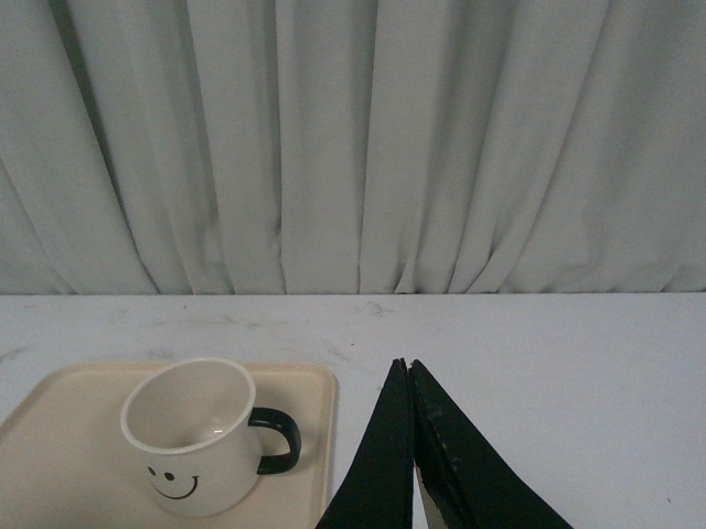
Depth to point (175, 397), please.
The depth is 34.7 centimeters.

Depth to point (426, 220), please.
The depth is 51.3 centimeters.

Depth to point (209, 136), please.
The depth is 45.4 centimeters.

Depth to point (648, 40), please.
The depth is 41.2 centimeters.

